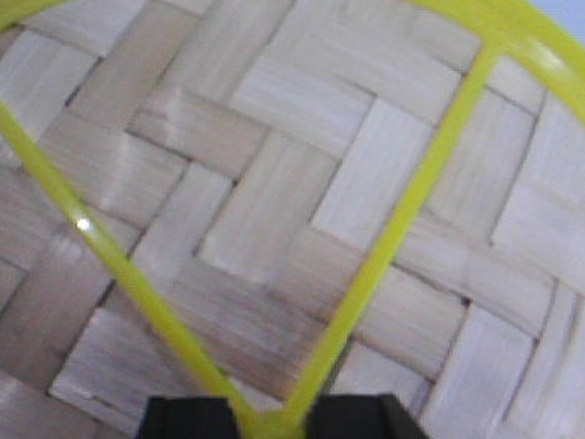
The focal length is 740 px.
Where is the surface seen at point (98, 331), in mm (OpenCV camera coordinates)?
(-35, 20, 131)

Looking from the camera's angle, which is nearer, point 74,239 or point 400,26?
point 74,239

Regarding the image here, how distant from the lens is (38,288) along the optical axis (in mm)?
133

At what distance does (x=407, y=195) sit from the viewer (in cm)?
14.6

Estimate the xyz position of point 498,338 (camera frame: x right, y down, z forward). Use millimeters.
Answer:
(40, 23, 145)

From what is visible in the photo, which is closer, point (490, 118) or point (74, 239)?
point (74, 239)

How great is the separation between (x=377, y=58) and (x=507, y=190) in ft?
0.124

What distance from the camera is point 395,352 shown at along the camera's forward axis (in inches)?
5.43

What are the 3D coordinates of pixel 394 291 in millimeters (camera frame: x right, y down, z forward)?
(19, 14, 140)

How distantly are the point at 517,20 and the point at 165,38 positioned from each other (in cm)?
7.6

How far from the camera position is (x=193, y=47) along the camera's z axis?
14.8 cm

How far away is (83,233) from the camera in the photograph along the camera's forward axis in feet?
0.442

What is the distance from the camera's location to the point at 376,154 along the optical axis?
147 millimetres

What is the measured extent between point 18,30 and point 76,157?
29mm

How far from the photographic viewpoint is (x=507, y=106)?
0.159 metres

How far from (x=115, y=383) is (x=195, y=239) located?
0.097 feet

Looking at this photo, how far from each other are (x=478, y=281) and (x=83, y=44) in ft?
0.296

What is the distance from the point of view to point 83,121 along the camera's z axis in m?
0.141

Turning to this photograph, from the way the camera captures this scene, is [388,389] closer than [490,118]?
Yes

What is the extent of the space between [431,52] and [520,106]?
22 mm

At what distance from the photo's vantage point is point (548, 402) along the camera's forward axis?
0.148m
